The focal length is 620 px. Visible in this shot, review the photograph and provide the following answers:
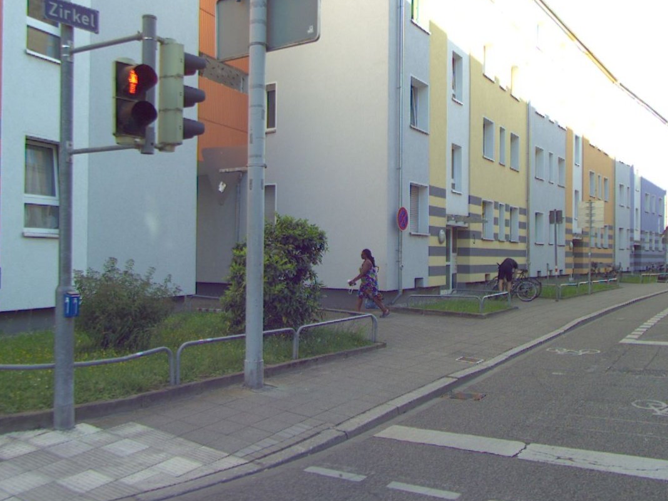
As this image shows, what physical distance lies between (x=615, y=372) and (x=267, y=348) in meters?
4.76

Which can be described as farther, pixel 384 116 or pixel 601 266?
pixel 601 266

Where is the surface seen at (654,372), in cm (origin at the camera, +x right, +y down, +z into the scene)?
(428, 156, 834)

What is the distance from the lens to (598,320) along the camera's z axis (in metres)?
15.0

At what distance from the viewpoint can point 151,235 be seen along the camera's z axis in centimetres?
1218

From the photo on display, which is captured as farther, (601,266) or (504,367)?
(601,266)

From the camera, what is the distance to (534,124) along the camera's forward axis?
27.5 meters

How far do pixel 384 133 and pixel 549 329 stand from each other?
6.03 metres

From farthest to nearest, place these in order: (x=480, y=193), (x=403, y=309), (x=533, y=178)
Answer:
(x=533, y=178) → (x=480, y=193) → (x=403, y=309)

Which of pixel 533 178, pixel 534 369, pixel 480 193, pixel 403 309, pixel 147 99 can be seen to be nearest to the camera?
pixel 147 99

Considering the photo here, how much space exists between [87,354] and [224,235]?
36.4 ft

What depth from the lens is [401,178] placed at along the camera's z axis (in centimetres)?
1637

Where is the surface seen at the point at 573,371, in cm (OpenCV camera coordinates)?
(336, 162, 872)

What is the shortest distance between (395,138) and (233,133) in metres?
4.64

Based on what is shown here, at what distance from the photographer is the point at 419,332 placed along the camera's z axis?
1159 centimetres

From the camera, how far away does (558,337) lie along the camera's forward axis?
12.1 metres

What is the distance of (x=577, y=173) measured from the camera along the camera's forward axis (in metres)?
33.4

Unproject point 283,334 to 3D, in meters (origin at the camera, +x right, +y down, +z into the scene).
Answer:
(-0.78, 1.25, 9.54)

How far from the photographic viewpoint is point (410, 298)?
17.0 m

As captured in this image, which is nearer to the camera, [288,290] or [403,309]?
[288,290]

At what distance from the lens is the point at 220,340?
873cm

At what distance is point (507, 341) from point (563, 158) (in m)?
22.6

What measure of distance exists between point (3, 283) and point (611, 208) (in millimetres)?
38206
